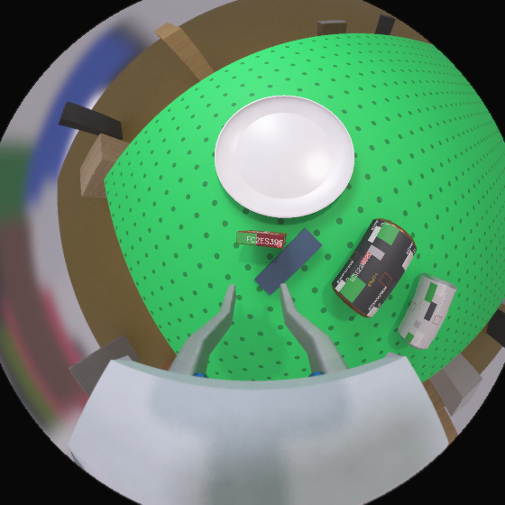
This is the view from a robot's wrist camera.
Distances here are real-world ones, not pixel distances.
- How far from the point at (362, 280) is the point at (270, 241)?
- approximately 11.2 cm
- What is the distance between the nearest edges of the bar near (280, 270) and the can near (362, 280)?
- approximately 4.0 cm
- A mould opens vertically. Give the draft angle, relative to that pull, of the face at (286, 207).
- approximately 62°
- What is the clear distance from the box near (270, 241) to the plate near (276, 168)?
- approximately 2.0 cm
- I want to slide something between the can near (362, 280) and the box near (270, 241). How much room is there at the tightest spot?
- approximately 8.0 cm
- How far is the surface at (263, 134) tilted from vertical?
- approximately 90°
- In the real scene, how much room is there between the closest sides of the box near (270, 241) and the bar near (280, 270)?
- approximately 0.4 cm
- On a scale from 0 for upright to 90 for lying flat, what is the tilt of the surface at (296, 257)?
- approximately 90°
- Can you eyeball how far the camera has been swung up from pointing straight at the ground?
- approximately 16°
